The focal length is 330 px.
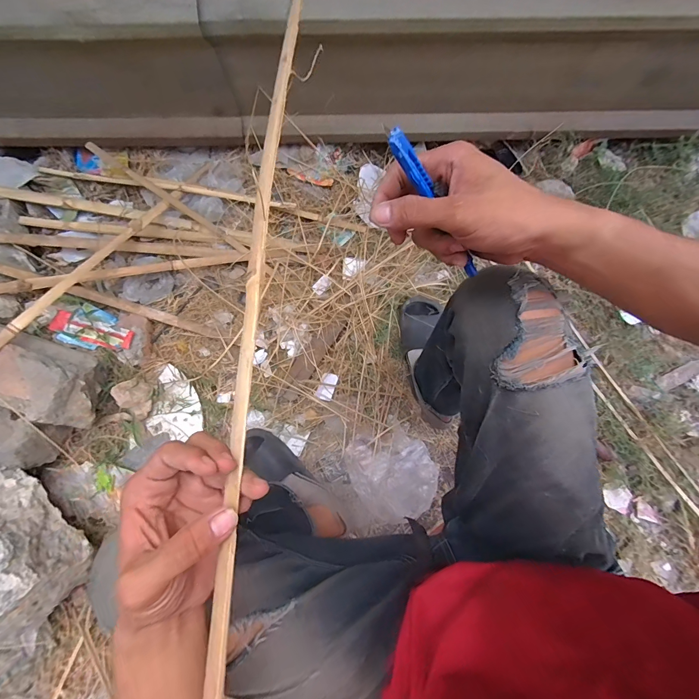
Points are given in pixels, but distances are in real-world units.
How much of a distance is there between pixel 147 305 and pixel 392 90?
0.839m

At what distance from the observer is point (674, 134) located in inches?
35.66

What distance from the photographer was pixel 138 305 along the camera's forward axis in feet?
2.690

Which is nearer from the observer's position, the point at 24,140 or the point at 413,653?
the point at 413,653

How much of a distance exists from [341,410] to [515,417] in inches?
19.84

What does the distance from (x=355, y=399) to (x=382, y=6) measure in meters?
0.808

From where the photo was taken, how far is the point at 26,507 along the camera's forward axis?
61.9 cm

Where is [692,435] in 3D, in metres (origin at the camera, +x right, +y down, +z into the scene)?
(0.819, 0.204, 0.784)

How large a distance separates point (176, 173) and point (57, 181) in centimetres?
32.5

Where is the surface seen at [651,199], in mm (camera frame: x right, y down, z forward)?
(833, -414, 905)

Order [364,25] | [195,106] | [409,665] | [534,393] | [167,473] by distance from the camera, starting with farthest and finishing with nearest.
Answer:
1. [195,106]
2. [364,25]
3. [409,665]
4. [534,393]
5. [167,473]

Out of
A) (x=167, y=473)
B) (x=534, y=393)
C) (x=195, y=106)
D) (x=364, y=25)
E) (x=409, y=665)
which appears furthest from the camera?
(x=195, y=106)

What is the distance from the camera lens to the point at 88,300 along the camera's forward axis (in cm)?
80.5

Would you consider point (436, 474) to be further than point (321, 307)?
No

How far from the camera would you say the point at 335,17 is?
0.641 m

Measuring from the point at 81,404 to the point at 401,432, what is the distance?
70.9cm

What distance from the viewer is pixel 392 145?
0.701ft

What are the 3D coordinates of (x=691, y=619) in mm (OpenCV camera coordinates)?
(237, 187, 228)

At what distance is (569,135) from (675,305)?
2.907 ft

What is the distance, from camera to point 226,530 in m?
0.210

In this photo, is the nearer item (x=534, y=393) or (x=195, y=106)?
(x=534, y=393)

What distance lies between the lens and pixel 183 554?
0.199 m

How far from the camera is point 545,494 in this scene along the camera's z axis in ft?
1.179
